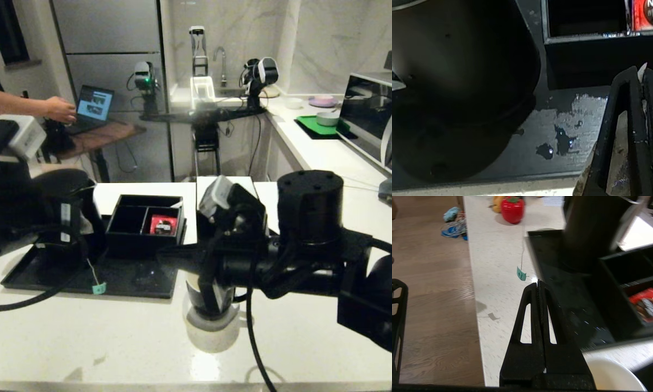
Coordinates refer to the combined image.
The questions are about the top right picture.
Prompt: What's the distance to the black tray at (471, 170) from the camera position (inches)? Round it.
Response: It's 15in away.

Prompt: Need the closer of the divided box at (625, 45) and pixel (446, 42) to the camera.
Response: Pixel (446, 42) is closer to the camera.

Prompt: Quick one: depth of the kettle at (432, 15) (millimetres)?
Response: About 259mm.

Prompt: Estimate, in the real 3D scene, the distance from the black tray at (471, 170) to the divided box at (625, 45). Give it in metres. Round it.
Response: It's about 0.19m.

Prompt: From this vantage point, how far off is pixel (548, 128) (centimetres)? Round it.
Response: Roughly 38cm.

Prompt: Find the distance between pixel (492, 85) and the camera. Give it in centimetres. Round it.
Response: Roughly 35cm.

